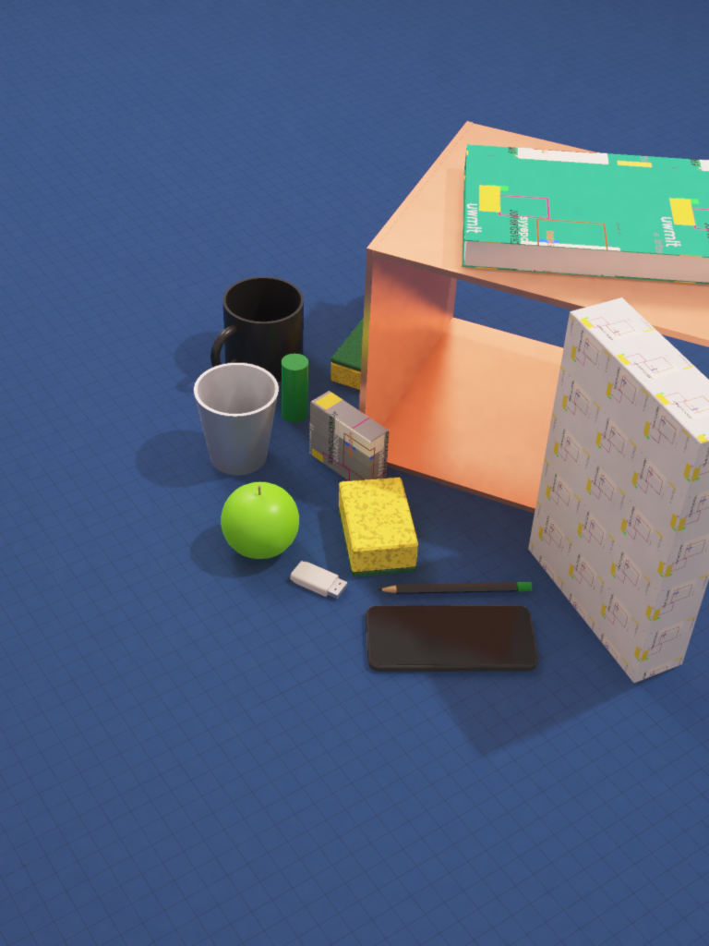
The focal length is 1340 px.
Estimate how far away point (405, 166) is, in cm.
181.1
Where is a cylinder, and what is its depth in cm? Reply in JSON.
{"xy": [294, 388], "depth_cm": 138.0}
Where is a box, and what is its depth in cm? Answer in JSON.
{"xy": [627, 488], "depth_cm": 109.0}
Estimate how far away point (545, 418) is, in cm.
142.0
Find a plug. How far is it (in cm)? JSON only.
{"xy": [318, 579], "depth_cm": 123.3}
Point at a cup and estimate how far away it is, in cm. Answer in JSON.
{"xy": [236, 432], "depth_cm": 129.8}
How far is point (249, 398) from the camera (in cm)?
135.8
